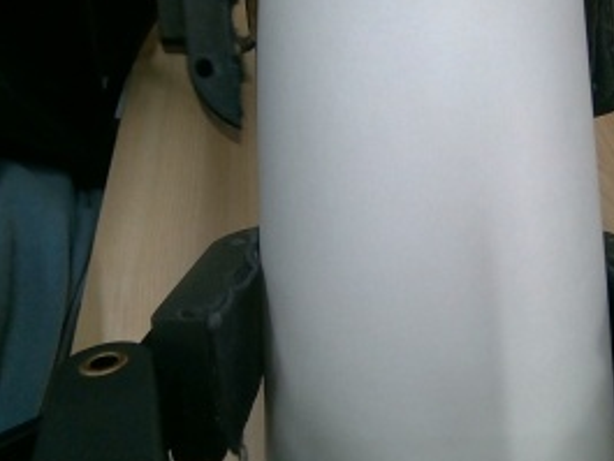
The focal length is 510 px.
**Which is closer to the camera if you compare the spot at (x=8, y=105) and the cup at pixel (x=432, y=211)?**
The cup at pixel (x=432, y=211).

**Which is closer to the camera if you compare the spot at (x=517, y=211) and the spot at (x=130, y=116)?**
The spot at (x=517, y=211).

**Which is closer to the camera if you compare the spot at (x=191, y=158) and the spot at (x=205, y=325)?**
The spot at (x=205, y=325).

